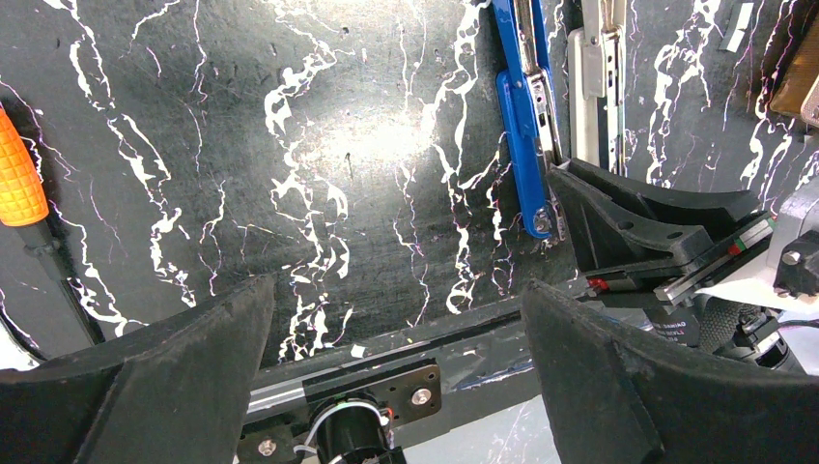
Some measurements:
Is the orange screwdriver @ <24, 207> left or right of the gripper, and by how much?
0.206m left
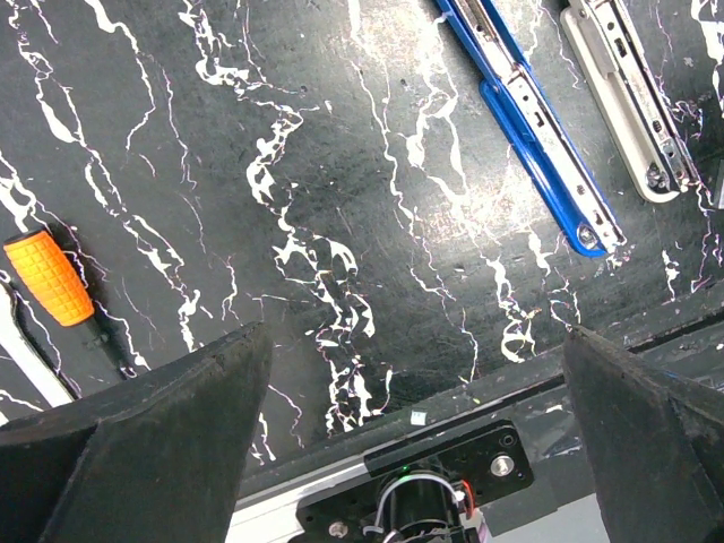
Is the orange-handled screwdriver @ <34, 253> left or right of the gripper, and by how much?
0.240m left
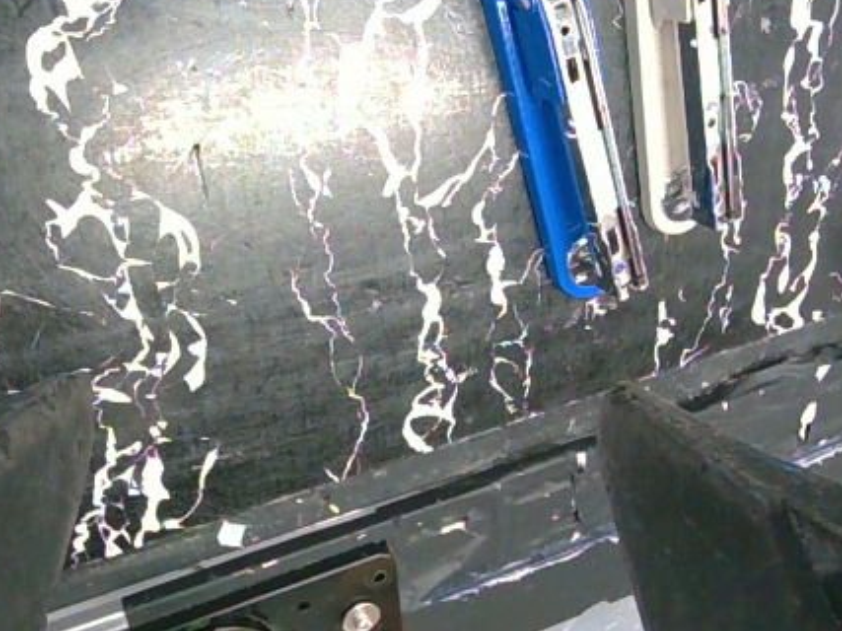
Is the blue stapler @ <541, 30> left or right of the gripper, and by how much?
0.071m right
